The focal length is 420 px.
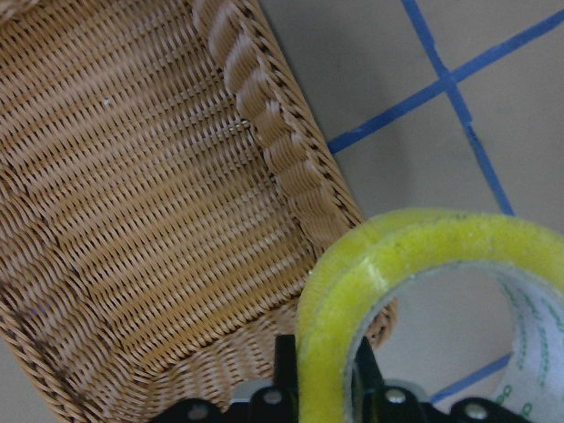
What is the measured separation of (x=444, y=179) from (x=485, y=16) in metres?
0.12

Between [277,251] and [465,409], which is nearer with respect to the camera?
[465,409]

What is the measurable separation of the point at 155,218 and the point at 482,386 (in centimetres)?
30.5

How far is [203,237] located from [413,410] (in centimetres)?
24.2

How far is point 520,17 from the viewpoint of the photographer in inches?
12.20

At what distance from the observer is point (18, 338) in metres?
0.28

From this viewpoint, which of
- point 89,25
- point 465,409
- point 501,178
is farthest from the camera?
point 501,178

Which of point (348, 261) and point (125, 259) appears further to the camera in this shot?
point (125, 259)

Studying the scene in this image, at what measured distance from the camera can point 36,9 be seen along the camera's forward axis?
0.969 ft

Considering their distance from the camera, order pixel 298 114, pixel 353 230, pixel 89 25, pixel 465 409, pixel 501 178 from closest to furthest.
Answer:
pixel 465 409 < pixel 353 230 < pixel 298 114 < pixel 89 25 < pixel 501 178

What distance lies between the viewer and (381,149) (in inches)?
12.68

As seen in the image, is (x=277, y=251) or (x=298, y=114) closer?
(x=298, y=114)

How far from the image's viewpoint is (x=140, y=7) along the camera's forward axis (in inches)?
11.72

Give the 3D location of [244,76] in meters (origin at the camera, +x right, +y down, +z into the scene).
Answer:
(-0.025, -0.090, 0.281)

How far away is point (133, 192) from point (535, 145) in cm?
31.1

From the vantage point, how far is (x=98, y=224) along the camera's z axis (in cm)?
32.2

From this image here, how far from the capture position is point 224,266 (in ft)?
1.09

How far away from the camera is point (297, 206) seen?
0.31m

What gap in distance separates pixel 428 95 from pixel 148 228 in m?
0.24

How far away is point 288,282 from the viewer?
336mm

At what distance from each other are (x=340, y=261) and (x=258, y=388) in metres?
0.06

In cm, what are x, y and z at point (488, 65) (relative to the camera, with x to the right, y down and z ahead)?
(15.6, -11.0, 31.5)

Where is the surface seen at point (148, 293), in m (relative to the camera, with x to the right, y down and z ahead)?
(-0.105, 0.064, 0.333)
